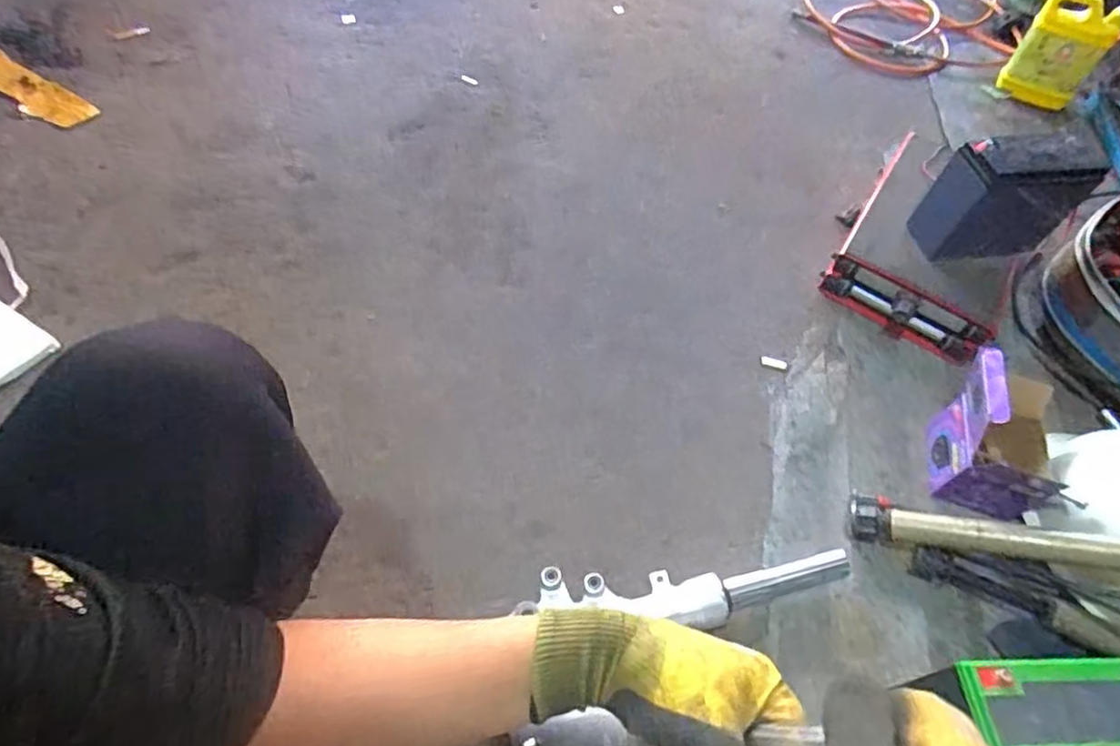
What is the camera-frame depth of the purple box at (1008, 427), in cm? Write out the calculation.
Opposite edges: (1000, 348), (1000, 520)
True span parallel to the image plane ≈ 20.4 cm
Span in the image = 520 - 348 = 172 px
Focal length ≈ 650 px
Depth = focal length · true span / span in the image = 650 · 20.4 / 172 = 77.1 cm
